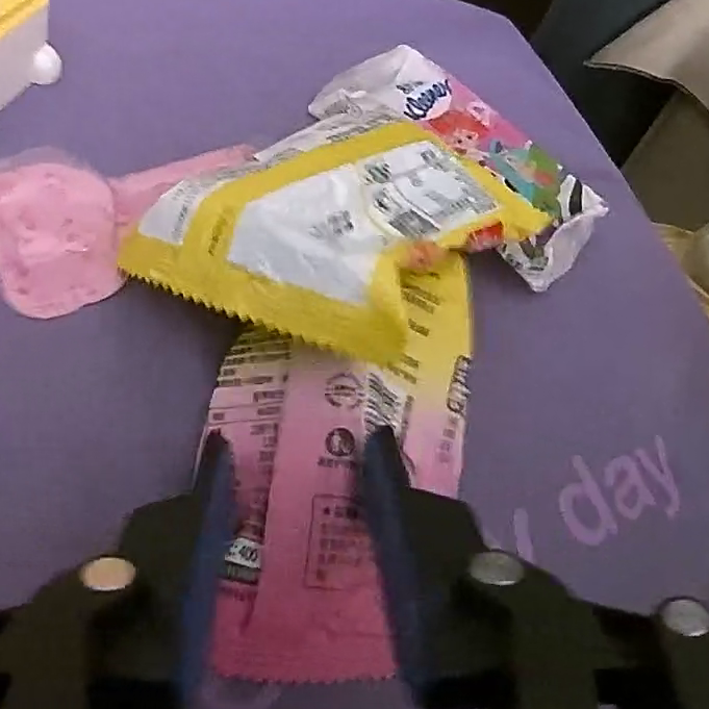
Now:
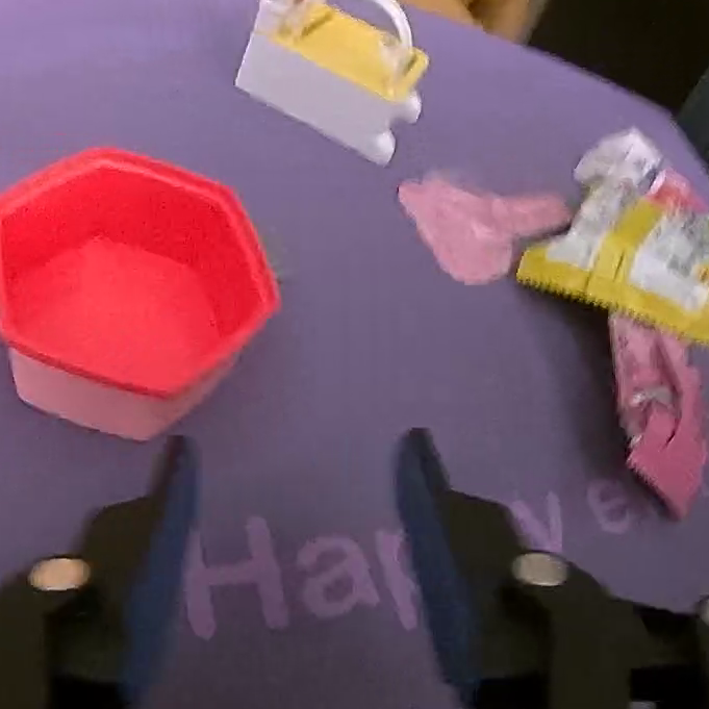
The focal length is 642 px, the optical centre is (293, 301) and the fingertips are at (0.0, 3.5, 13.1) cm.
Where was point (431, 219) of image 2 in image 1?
[7, 228]
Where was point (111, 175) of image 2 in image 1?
out of view
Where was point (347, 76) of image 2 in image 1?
out of view
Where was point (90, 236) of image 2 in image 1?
out of view
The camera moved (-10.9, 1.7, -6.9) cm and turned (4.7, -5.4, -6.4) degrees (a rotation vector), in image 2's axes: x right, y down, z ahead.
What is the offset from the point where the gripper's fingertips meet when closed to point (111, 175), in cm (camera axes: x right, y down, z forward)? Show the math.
Same point in image 1: out of view, so can't triangulate
Depth: about 15.7 cm
Right of the camera: about -4.6 cm
Down from the camera: about -3.2 cm
Offset = (right, down, depth) - fingertips = (-4.6, -3.2, 15.7) - (0.0, 3.5, 13.1) = (-4.6, -6.7, 2.6) cm
Between the fingers? no
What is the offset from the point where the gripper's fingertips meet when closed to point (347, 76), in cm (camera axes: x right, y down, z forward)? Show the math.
Same point in image 1: out of view, so can't triangulate
Depth: about 22.9 cm
Right of the camera: about 2.0 cm
Down from the camera: about -8.4 cm
Offset = (right, down, depth) - fingertips = (2.0, -8.4, 22.9) - (0.0, 3.5, 13.1) = (2.0, -11.9, 9.8) cm
Between the fingers? no
